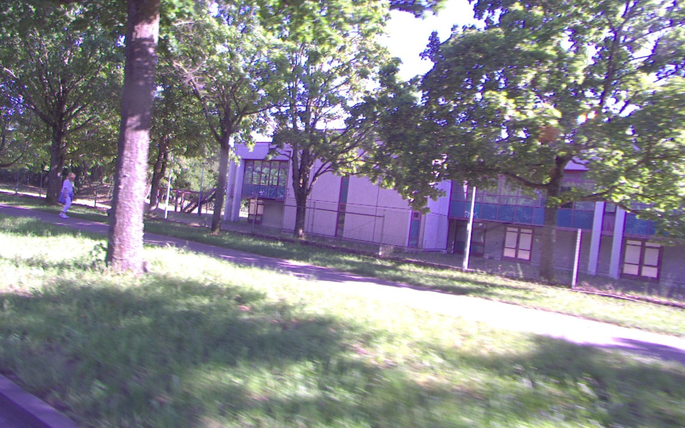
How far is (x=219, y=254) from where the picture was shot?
35.4 ft

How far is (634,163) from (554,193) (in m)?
2.44

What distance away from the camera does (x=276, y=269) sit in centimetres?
852

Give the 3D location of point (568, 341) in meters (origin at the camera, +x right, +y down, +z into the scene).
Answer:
(3.02, 1.65, 5.84)

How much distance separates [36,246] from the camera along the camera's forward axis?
28.6 feet

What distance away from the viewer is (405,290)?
8.74 meters

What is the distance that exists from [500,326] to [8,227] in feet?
40.6

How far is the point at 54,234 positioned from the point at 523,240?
29.5 meters

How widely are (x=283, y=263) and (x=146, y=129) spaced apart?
205 inches

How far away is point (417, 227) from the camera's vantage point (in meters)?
28.9

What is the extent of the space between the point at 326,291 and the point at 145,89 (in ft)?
13.4

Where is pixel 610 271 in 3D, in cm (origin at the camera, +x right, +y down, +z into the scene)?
(1602, 332, 2633)

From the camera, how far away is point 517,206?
2997 centimetres

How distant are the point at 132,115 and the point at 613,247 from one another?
3102 cm

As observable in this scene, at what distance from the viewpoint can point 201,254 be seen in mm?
10062

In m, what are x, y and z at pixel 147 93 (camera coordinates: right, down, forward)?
(-2.92, -1.74, 6.32)

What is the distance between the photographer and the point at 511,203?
33.0 meters

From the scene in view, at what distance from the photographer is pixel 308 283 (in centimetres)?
777

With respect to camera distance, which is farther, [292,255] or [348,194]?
[348,194]

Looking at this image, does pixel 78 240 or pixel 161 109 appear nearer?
pixel 78 240

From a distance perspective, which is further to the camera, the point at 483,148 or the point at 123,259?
the point at 483,148

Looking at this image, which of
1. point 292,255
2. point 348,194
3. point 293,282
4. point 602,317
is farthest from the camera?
point 348,194

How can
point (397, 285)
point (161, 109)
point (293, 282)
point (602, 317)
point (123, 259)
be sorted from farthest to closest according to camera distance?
point (161, 109), point (397, 285), point (602, 317), point (293, 282), point (123, 259)
